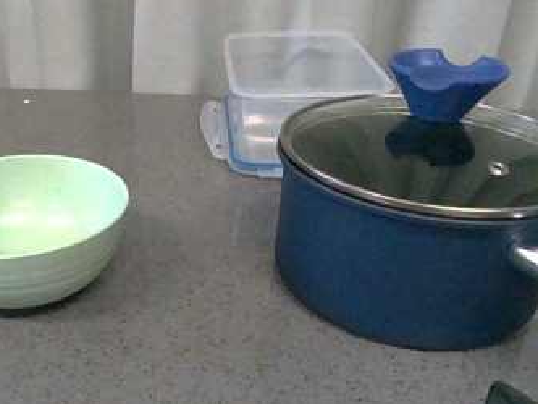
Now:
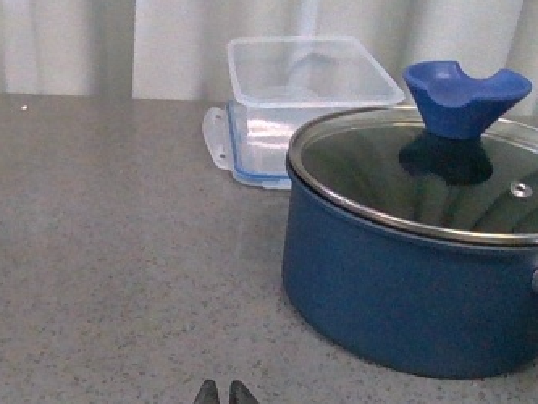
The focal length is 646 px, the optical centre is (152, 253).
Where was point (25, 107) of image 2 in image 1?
[27, 101]
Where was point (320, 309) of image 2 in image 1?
[310, 286]
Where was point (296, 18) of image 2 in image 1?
[291, 14]
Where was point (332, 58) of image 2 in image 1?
[326, 53]
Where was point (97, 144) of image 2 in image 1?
[98, 136]
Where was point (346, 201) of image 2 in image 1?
[334, 180]
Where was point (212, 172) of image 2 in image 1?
[209, 161]
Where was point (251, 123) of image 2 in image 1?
[246, 114]
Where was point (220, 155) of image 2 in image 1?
[217, 146]
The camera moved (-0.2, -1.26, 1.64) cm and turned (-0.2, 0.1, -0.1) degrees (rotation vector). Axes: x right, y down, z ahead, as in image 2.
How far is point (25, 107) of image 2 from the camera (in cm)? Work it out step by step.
Same point in image 1: (27, 101)
Lens distortion: small
With the camera's turn undone = (27, 101) rotated by (0.2, -0.1, 0.1) degrees = (26, 98)
Shift in y = 98 - 107 = -9 px, too small to triangulate
Depth by eye ≈ 68.9 cm
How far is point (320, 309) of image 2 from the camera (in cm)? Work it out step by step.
Same point in image 1: (310, 286)
Lens distortion: small
With the camera's turn undone = (310, 286) rotated by (0.2, -0.1, 0.1) degrees = (309, 284)
Shift in y = 284 - 309 = -25 px
Pixels from centre = 284 - 253 = 31 px
Depth = (focal length × move down - pixels from centre × move ahead) / shift = (646 × (-1.26) - 31 × 1.64) / (-25) = (-813.96 - 50.84) / (-25) = -864.8 / (-25) = 34.6 cm
